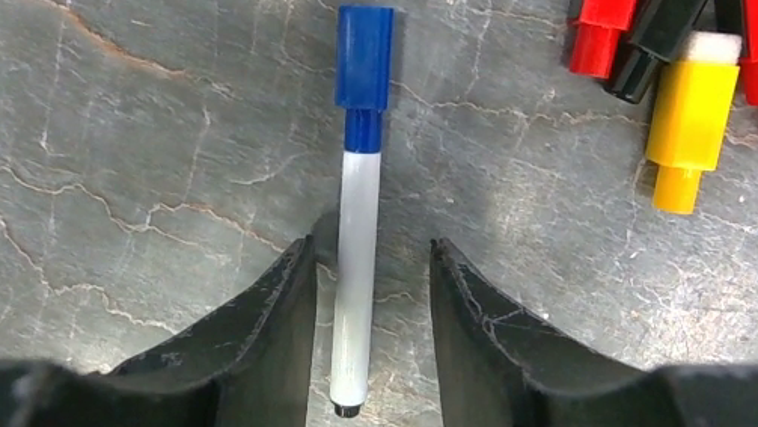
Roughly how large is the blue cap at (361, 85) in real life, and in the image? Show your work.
True size ≈ 3.2 cm
Opposite edges: (358, 151), (366, 6)
Apparent size = sqrt((366 - 358)^2 + (151 - 6)^2) = 145 px
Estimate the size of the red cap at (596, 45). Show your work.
True size ≈ 1.1 cm
Opposite edges: (590, 76), (600, 26)
Apparent size = sqrt((600 - 590)^2 + (76 - 26)^2) = 51 px
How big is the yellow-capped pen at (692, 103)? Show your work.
True size ≈ 4.1 cm
Opposite edges: (668, 212), (709, 34)
Apparent size = sqrt((709 - 668)^2 + (212 - 34)^2) = 183 px
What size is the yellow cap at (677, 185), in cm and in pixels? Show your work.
True size ≈ 1.0 cm
Opposite edges: (673, 211), (680, 168)
Apparent size = sqrt((680 - 673)^2 + (211 - 168)^2) = 44 px
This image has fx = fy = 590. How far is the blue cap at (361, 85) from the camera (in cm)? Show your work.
Distance from the camera = focal length * true size / apparent size = 590 * 3.2 / 145 = 13.0 cm
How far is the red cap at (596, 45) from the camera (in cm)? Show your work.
Distance from the camera = focal length * true size / apparent size = 590 * 1.1 / 51 = 12.7 cm
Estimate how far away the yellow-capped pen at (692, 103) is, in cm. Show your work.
Distance from the camera = focal length * true size / apparent size = 590 * 4.1 / 183 = 13.2 cm
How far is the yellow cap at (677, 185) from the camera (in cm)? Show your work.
Distance from the camera = focal length * true size / apparent size = 590 * 1.0 / 44 = 13.4 cm
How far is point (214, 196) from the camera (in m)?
0.152
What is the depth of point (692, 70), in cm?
12.9
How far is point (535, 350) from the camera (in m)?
0.081
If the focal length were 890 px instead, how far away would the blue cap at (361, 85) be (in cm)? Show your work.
Distance from the camera = focal length * true size / apparent size = 890 * 3.2 / 145 = 19.6 cm
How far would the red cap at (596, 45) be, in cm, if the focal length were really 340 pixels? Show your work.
Distance from the camera = focal length * true size / apparent size = 340 * 1.1 / 51 = 7.3 cm
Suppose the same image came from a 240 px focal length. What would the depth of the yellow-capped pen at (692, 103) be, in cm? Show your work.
Distance from the camera = focal length * true size / apparent size = 240 * 4.1 / 183 = 5.4 cm
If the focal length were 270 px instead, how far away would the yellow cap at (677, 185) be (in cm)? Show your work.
Distance from the camera = focal length * true size / apparent size = 270 * 1.0 / 44 = 6.1 cm
